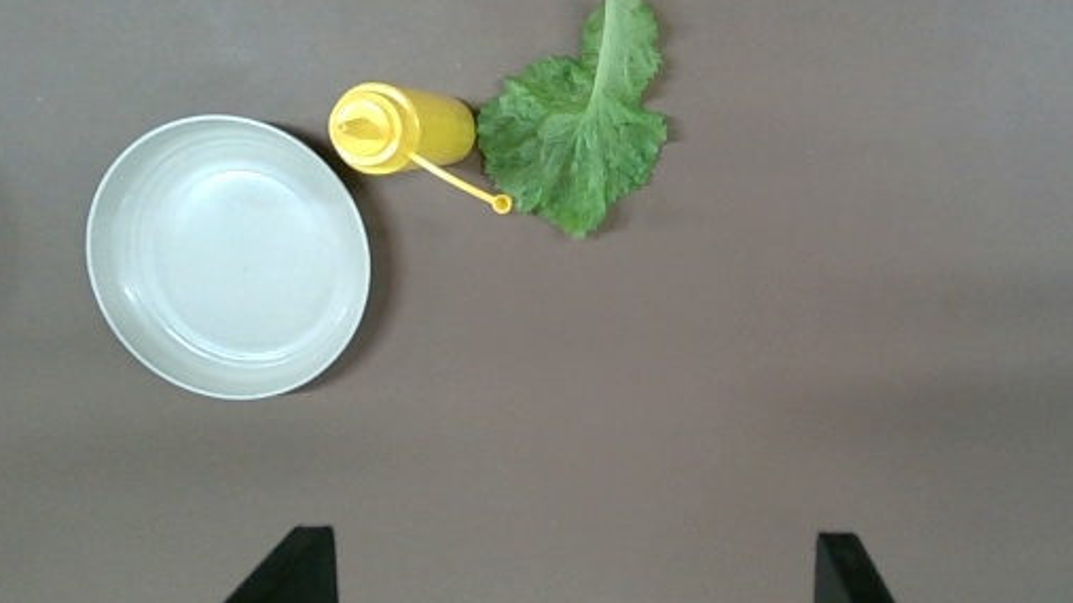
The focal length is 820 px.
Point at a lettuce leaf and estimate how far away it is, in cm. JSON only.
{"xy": [570, 138], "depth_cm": 54.7}
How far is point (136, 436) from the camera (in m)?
0.607
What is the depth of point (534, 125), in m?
0.549
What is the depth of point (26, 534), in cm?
62.2
